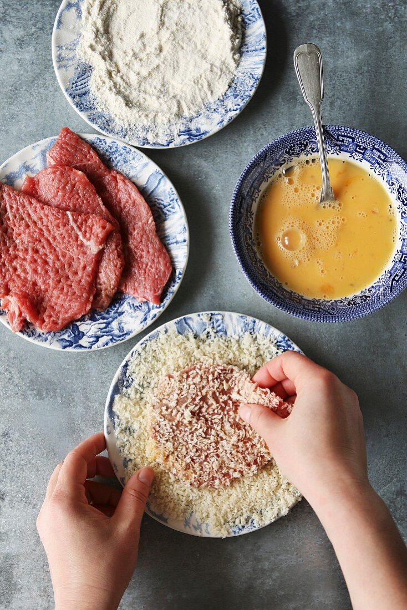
[request] Checking: how far is the plate of breadcrumbs seen at (199, 423) from the silver fork seen at (315, 102)? [mm] No need to be exact. Format: JSON
[reply] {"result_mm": 301}
[request] Depth estimate for the blue and white patterned plate seen at (126, 380), please. [mm] No need to be exact. Format: JSON
[reply] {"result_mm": 653}
[request] Give me the depth of the raw beef slice seen at (127, 215). [mm] No need to be exact. Format: JSON
[reply] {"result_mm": 664}
